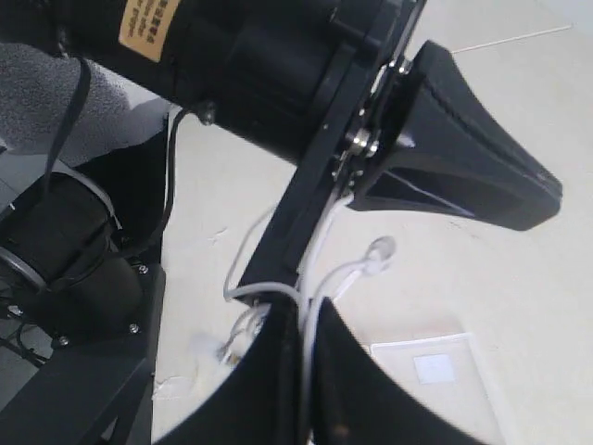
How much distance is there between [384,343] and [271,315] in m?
0.36

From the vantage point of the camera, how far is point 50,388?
1.457 feet

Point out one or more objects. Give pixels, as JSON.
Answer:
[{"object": "earbud", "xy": [379, 249]}, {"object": "strand", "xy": [306, 366]}]

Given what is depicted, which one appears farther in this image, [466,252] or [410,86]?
[466,252]

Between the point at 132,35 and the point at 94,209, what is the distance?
0.29m

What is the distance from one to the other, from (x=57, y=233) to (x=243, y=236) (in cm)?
22.7

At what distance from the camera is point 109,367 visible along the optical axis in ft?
1.44

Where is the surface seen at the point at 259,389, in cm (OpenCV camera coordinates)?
(-0.6, 3.1, 7.6)

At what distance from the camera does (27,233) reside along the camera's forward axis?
35.1 centimetres

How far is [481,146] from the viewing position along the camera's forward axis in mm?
138

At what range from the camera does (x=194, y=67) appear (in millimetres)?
144

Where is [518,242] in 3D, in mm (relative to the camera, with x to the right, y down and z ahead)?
(241, 40, 496)

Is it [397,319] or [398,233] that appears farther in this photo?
[398,233]

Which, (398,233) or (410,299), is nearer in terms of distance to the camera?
(410,299)

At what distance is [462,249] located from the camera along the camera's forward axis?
1.638ft

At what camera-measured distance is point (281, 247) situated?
4.91 inches

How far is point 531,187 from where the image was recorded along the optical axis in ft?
0.46

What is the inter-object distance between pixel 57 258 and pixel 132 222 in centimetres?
23.2
